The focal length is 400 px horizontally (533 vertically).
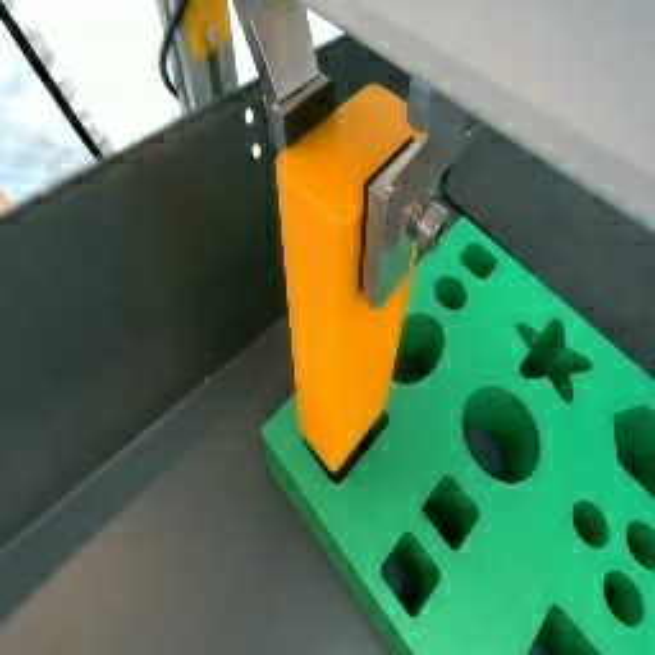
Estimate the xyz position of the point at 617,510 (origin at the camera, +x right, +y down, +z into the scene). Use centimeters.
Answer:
(18.5, 8.5, 24.5)

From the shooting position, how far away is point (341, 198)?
0.382ft

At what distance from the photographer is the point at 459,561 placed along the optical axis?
0.23m

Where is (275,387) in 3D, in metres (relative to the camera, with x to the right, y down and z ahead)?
(-0.037, 0.037, 0.330)

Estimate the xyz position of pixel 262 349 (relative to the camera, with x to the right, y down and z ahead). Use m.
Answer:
(-0.050, 0.014, 0.346)

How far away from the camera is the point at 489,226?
405 mm

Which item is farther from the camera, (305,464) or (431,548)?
(305,464)

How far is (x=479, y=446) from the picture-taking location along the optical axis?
0.31 metres

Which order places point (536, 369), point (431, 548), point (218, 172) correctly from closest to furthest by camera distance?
1. point (431, 548)
2. point (218, 172)
3. point (536, 369)

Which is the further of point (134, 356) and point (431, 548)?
point (134, 356)

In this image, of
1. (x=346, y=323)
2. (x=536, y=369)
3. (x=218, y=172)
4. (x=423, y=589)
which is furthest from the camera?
(x=536, y=369)

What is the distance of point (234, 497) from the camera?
29.1cm

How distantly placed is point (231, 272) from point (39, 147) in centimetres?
16.7

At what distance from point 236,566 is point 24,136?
0.29 metres

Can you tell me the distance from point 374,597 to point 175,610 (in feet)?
0.43

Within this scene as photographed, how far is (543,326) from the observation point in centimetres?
30.4

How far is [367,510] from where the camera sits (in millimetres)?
242

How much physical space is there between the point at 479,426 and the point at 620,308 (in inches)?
6.19

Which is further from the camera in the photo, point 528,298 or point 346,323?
point 528,298

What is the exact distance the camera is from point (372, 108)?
13.2 centimetres

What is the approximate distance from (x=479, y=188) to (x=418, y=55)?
36.4cm

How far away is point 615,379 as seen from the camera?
28.5cm

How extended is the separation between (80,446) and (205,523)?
0.10 metres
